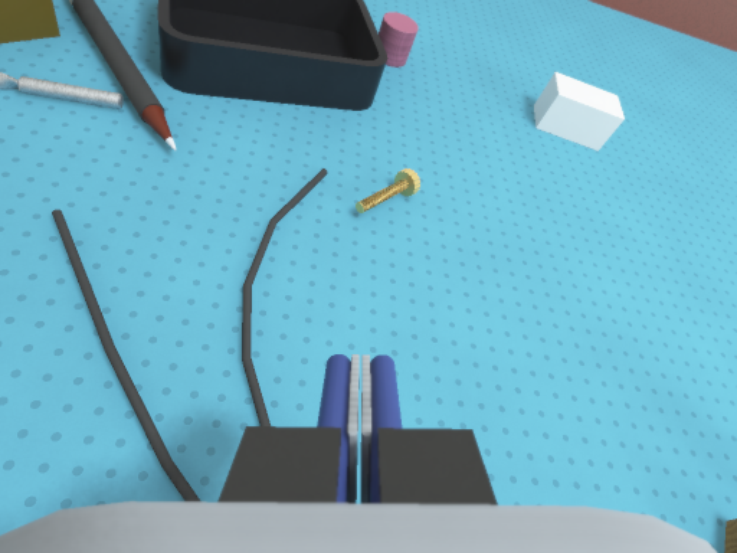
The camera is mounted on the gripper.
1. So how far away from us is the tray located at (272, 66) in this picture? Use inches. Answer in a sentence.
The tray located at (272, 66) appears at a camera distance of 10.3 inches.
2. So how far away from us is the block located at (577, 111) in this picture? Use inches. Answer in a sentence.
The block located at (577, 111) appears at a camera distance of 13.0 inches.
3. So how far away from us is the marker located at (124, 68) in this picture? Use inches. Answer in a sentence.
The marker located at (124, 68) appears at a camera distance of 9.5 inches.
4. So how far away from us is the bolt located at (400, 186) in this picture? Use inches. Answer in a sentence.
The bolt located at (400, 186) appears at a camera distance of 10.0 inches.
5. So how far away from us is the cylinder located at (398, 38) in this picture? Use inches. Answer in a sentence.
The cylinder located at (398, 38) appears at a camera distance of 12.7 inches.
6. So how far away from us is the spot at (111, 360) in this picture? Use inches. Answer in a sentence.
The spot at (111, 360) appears at a camera distance of 6.6 inches.
